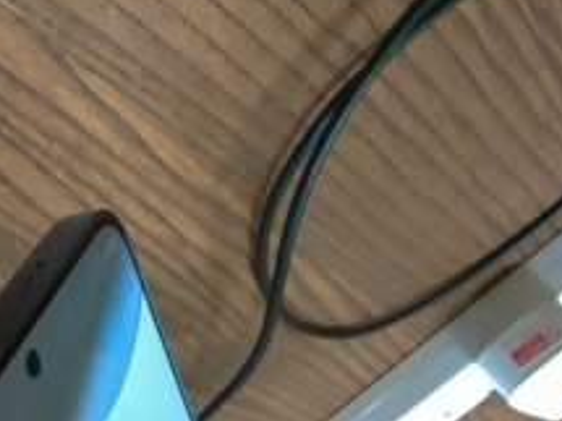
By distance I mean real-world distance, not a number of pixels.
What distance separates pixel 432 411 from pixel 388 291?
0.321 feet

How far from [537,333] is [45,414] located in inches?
14.22

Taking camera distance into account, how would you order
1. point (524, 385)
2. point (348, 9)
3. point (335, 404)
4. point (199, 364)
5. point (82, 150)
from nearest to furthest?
point (82, 150) < point (348, 9) < point (199, 364) < point (524, 385) < point (335, 404)

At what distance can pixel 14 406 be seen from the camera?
91 mm

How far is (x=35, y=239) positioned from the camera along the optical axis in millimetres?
255

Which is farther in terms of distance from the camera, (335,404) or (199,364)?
(335,404)

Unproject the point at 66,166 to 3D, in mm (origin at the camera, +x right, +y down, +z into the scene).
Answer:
(-62, -13, 243)

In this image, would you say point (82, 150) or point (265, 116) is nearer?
point (82, 150)

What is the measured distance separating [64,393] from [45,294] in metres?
0.013

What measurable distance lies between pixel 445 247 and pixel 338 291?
0.057m

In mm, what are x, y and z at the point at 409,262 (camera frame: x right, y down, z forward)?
(53, 23, 397)

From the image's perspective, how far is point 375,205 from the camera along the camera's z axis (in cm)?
34.8

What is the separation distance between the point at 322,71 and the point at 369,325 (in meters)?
0.174

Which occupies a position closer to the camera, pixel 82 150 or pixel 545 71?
pixel 82 150

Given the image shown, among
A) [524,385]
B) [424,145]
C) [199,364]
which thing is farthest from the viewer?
[524,385]

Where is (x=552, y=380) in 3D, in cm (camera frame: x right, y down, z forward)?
(12.2, 7.9, 43.2)

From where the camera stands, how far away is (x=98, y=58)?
0.223 m

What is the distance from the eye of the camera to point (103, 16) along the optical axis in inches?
8.47

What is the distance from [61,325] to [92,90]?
0.441ft

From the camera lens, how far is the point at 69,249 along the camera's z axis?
0.115m

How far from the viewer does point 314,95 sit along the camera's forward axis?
0.927ft

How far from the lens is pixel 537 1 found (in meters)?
0.314

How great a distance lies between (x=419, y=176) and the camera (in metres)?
0.350
